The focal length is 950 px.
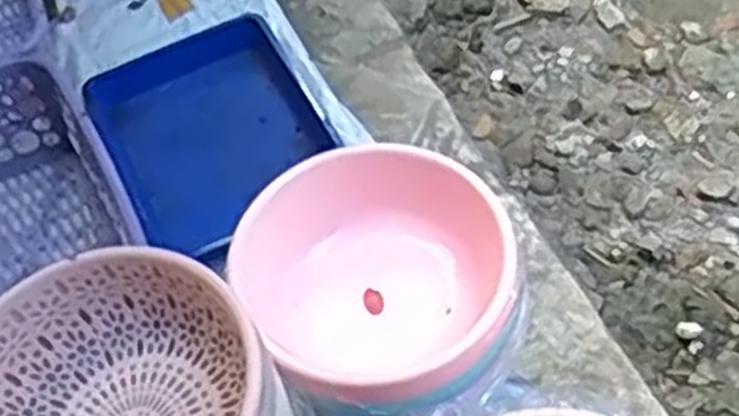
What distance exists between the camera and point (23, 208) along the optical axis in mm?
1201

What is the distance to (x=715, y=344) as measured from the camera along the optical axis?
146.0 centimetres

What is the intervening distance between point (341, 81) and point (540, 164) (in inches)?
16.07

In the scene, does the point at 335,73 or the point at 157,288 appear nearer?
the point at 157,288

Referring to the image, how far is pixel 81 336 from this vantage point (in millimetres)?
785

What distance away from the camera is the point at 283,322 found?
919 mm

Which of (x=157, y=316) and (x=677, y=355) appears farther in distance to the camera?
(x=677, y=355)

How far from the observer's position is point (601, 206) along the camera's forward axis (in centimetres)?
165.2

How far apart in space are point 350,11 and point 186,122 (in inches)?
30.41

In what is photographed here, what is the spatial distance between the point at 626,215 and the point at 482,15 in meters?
0.535

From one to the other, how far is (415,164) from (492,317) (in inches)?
6.71

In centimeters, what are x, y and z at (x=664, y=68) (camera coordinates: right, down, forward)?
(55.5, -26.3, 178.4)

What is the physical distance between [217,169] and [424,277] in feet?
1.234

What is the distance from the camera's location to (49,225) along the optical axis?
1.178 m

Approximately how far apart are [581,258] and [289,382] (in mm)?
871

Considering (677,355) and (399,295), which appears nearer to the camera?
(399,295)

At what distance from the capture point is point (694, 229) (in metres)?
1.615

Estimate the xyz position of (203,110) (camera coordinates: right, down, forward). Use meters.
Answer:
(-0.208, -0.122, 1.237)

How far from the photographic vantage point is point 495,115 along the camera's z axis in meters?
1.792

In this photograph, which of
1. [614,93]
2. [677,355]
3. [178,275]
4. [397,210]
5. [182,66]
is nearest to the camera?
[178,275]

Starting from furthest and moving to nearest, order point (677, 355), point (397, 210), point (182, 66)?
point (677, 355) → point (182, 66) → point (397, 210)

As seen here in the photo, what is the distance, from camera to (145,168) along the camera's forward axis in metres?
1.194

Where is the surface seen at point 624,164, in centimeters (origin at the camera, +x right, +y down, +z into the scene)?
(46.1, -7.9, 170.3)
